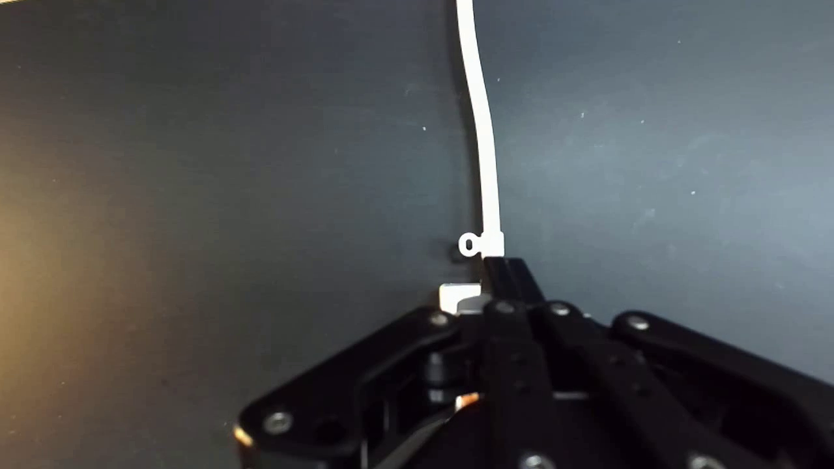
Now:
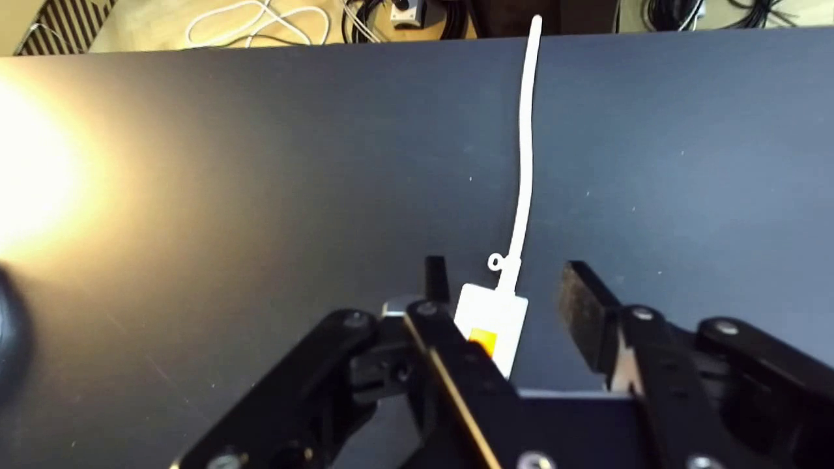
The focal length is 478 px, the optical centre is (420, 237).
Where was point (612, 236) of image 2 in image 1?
[606, 172]
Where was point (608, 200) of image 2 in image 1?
[589, 128]
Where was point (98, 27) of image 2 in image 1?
out of view
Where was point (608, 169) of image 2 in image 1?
[579, 89]
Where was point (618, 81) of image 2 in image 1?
out of view
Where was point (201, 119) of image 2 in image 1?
out of view
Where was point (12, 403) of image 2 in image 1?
out of view
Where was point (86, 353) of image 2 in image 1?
out of view
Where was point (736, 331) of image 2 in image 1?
on the gripper
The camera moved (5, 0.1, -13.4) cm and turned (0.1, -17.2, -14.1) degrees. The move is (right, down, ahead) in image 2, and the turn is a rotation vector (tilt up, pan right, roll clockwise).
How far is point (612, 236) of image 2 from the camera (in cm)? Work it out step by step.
Match in image 1: (606, 172)
Lens distortion: small
With the camera's turn undone = (606, 172) rotated by (-0.1, 17.2, 14.1) degrees = (811, 237)
Disparity in x = 811 - 612 = 199 px
Pixels from centre = 811 - 420 = 391 px
Depth = (focal length · move right - pixels from centre · move ahead) / disparity = (478 · 5 - 391 · (-13.4)) / 199 = (2390 - (-5239.4)) / 199 = 7629.4 / 199 = 38.3 cm
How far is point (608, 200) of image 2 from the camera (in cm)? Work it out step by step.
Match in image 1: (589, 128)
Lens distortion: small
With the camera's turn undone = (589, 128) rotated by (-0.1, 17.2, 14.1) degrees = (802, 181)
Disparity in x = 802 - 608 = 194 px
Pixels from centre = 802 - 420 = 382 px
Depth = (focal length · move right - pixels from centre · move ahead) / disparity = (478 · 5 - 382 · (-13.4)) / 194 = (2390 - (-5118.8)) / 194 = 7508.8 / 194 = 38.7 cm
